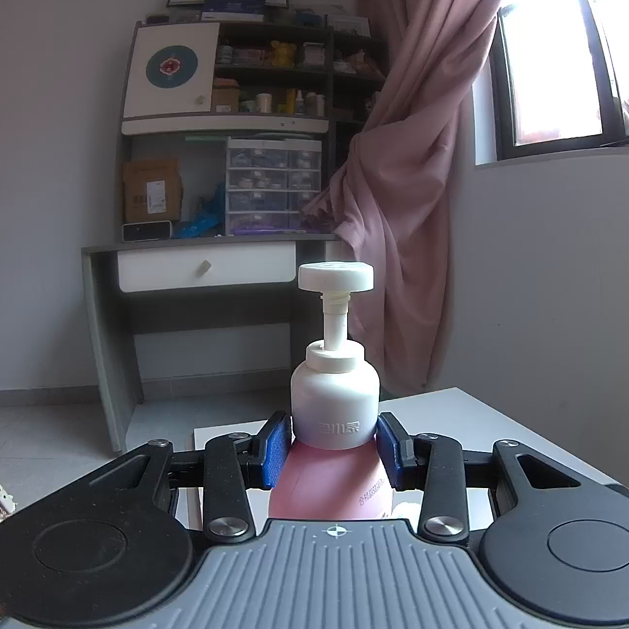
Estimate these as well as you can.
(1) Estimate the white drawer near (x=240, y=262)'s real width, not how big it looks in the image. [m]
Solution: approx. 0.137 m
